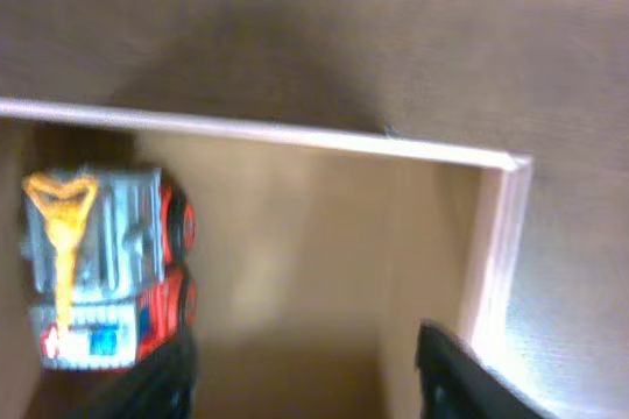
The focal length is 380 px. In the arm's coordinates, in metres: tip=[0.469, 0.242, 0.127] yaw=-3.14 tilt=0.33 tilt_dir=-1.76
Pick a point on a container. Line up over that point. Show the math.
Container: at (359, 225)
Where the gripper would land: (283, 243)
Error right in the image: about 0.045 m
Error up in the image: about 0.011 m
Image right, in the arm's axes = (cos(yaw), sin(yaw)) = (cos(-3.14), sin(-3.14)) = (-1.000, -0.002)
Image up, in the arm's axes = (-sin(yaw), cos(yaw)) = (0.002, -1.000)
Move = error right * image right + error up * image up = 0.045 * (-1.000, -0.002) + 0.011 * (0.002, -1.000) = (-0.045, -0.011) m
Goal = tip + move = (0.469, 0.242) + (-0.045, -0.011) = (0.424, 0.231) m
Length of the move = sqrt((-0.045)^2 + (-0.011)^2) = 0.046 m
Lined up already (within 0.02 m)? 0.046 >= 0.02, so no
